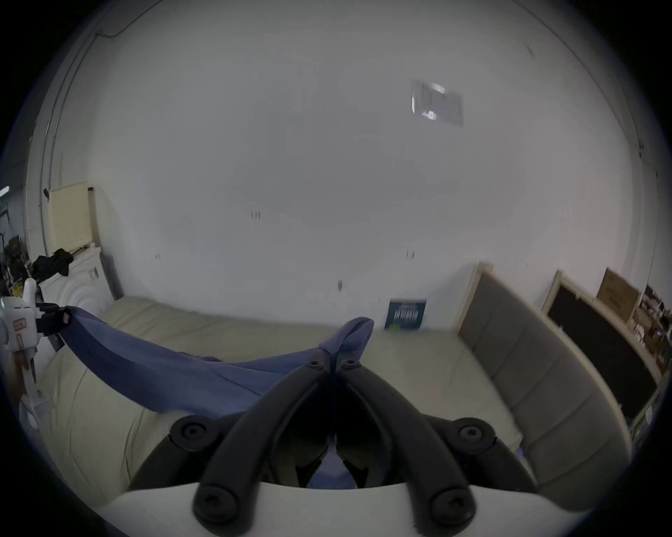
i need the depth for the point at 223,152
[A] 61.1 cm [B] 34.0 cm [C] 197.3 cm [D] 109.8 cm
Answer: [A] 61.1 cm
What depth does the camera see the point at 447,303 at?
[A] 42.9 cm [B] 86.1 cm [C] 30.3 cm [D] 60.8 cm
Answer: [B] 86.1 cm
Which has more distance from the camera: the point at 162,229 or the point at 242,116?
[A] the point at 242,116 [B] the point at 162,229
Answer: [B] the point at 162,229
